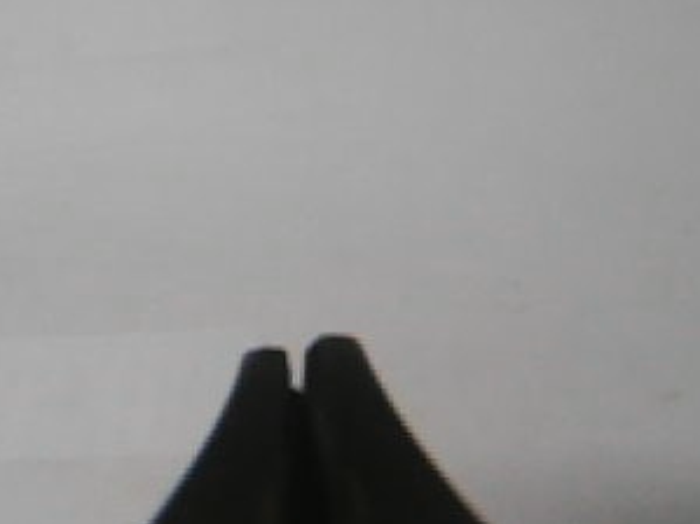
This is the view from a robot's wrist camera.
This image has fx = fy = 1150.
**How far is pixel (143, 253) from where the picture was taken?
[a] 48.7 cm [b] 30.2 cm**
b

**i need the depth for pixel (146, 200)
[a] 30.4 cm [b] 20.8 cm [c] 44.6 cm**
a

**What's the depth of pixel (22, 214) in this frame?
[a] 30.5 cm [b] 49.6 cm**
a

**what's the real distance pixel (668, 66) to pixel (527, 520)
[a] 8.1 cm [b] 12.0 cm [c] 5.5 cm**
b

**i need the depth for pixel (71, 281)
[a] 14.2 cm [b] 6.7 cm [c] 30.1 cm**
c

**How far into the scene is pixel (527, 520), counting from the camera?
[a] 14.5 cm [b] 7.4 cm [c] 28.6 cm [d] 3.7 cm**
c

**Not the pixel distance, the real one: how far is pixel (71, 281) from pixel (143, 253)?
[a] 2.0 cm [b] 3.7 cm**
a

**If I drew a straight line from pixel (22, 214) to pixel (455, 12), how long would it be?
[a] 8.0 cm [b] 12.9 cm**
b

